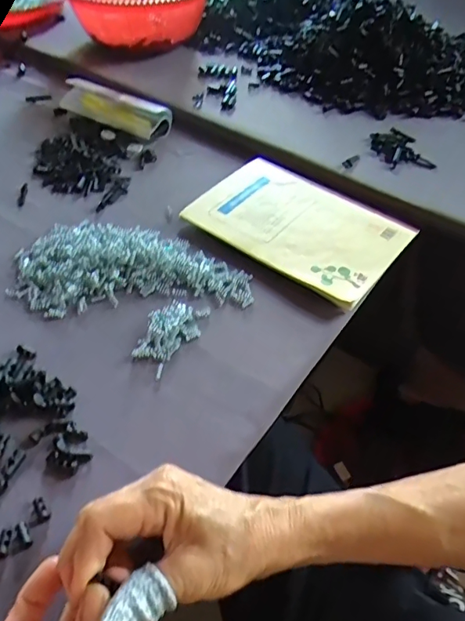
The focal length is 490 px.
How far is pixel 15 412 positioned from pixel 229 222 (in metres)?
0.271

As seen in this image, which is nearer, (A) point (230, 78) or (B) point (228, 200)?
(B) point (228, 200)

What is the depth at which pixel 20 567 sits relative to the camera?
0.301 m

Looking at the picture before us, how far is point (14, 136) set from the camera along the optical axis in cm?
64.1

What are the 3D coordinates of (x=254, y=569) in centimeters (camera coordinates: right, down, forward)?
(1.2, 13.7, 26.0)

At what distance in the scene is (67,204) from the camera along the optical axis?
21.65 inches

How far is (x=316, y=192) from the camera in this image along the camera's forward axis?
1.782 ft

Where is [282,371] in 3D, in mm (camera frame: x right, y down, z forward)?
(40, 48, 391)

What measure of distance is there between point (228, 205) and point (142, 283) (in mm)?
138

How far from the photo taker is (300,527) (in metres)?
0.276

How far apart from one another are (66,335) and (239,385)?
0.157m

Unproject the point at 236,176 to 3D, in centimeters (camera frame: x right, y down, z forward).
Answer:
(0.5, -15.6, 56.8)

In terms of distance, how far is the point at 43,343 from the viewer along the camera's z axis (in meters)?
0.414

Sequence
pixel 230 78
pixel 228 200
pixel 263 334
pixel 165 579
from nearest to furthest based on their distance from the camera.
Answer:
pixel 165 579, pixel 263 334, pixel 228 200, pixel 230 78

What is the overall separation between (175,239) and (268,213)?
0.102m

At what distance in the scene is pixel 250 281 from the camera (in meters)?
0.464

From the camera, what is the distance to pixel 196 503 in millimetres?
263

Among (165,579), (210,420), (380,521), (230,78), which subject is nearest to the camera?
(165,579)

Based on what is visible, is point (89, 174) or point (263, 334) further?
point (89, 174)

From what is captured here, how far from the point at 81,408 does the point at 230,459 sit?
12.0 cm

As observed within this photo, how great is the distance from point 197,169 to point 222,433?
0.356m

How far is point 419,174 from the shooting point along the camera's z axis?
575 mm

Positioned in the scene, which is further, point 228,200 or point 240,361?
point 228,200
